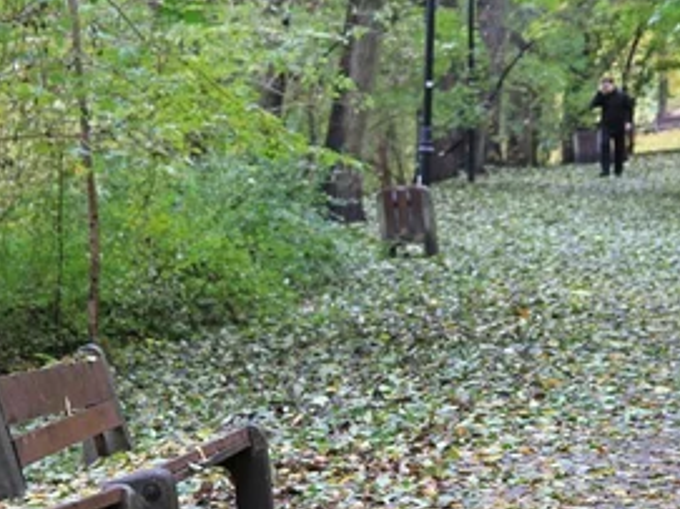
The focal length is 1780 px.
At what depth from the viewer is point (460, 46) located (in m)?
31.5

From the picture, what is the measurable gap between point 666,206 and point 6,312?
50.7 feet

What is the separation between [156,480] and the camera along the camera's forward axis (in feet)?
21.7

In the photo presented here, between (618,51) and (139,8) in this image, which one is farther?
(618,51)

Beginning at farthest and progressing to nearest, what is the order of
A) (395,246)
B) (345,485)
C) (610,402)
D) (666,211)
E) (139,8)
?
(666,211) → (395,246) → (139,8) → (610,402) → (345,485)

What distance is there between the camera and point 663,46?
36554mm

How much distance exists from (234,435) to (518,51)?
29630 millimetres

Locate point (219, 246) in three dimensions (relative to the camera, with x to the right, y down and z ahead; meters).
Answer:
(-1.04, -0.07, 15.48)

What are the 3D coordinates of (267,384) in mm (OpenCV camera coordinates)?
(-503, 904, 12362)

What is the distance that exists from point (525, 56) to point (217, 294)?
71.7ft

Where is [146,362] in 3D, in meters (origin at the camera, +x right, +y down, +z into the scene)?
(-1.50, 0.84, 13.92)

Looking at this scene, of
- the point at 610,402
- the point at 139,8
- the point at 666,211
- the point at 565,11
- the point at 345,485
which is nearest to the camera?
the point at 345,485

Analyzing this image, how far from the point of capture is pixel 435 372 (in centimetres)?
1212

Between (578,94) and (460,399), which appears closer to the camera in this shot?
(460,399)

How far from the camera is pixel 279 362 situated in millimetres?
13337

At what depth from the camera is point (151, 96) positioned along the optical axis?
12077 mm

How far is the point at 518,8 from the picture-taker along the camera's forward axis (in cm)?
3759

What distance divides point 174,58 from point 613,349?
3763 mm

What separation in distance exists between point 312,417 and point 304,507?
273 cm

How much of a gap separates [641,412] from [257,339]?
4.92m

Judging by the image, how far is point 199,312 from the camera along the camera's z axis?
51.4 feet

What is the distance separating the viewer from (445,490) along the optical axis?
8.34m

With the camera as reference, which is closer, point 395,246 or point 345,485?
point 345,485
